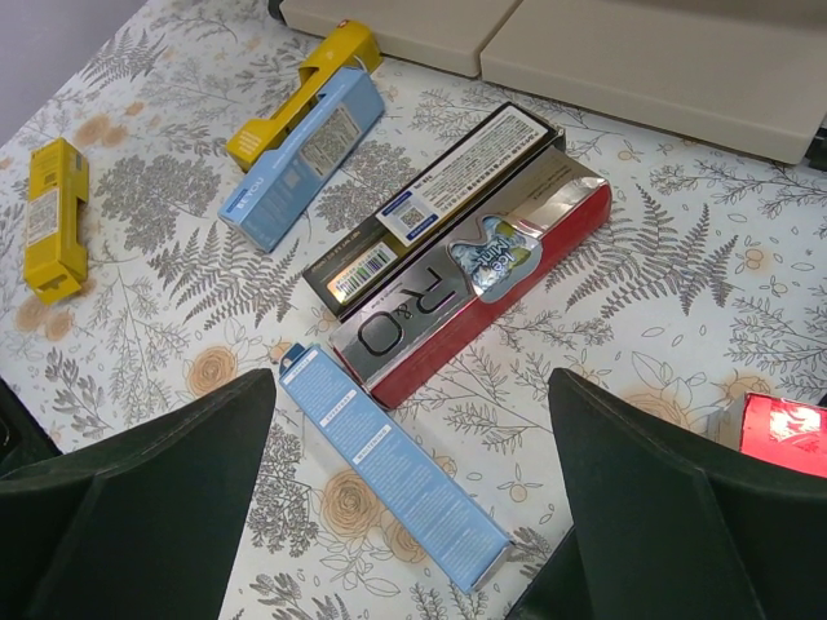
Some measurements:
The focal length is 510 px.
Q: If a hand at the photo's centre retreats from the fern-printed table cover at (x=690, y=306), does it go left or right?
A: Left
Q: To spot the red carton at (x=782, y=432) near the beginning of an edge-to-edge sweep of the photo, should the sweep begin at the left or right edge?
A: Right
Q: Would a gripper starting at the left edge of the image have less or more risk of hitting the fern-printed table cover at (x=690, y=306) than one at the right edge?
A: Less
